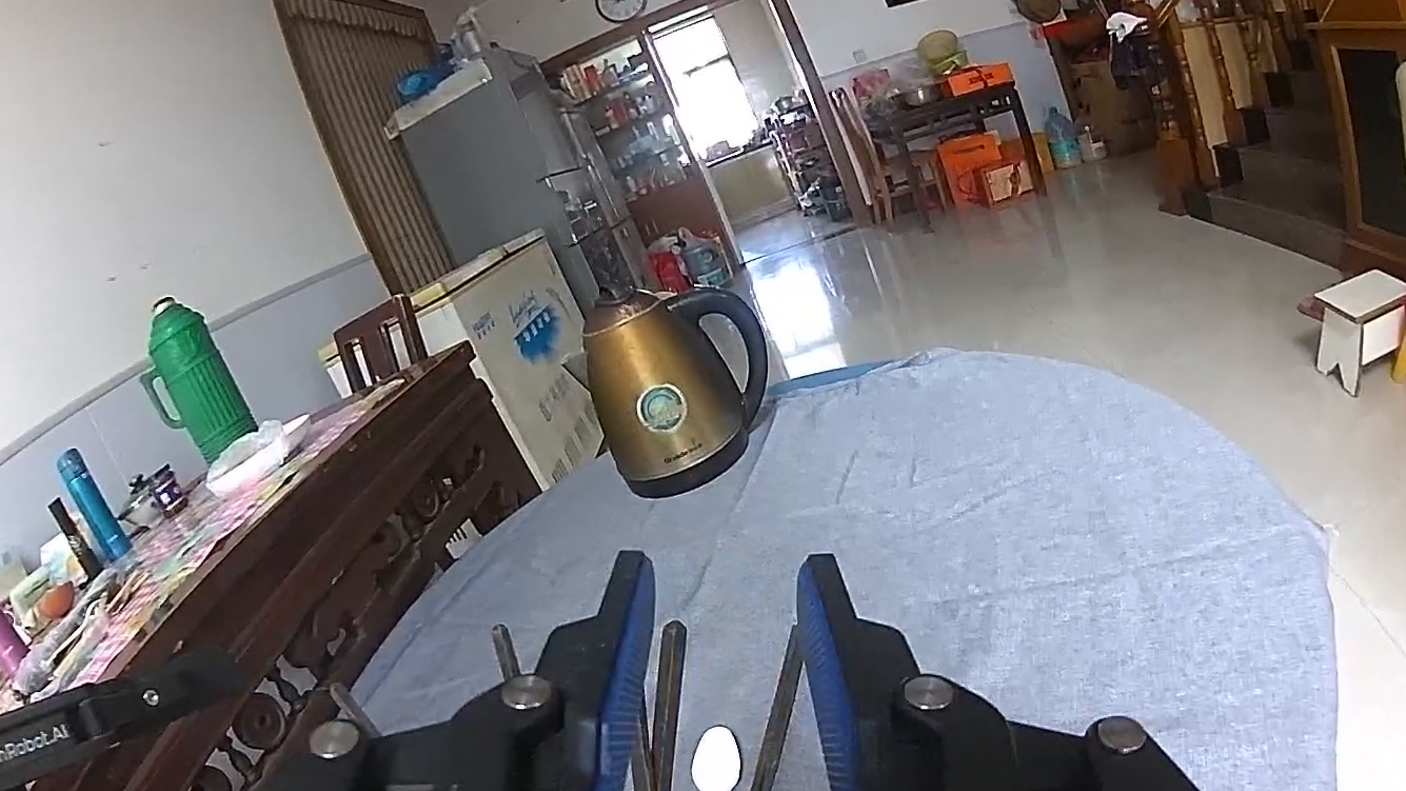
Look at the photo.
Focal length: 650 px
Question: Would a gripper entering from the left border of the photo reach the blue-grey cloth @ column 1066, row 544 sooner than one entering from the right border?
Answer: no

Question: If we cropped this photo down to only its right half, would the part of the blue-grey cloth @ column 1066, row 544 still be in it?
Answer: yes

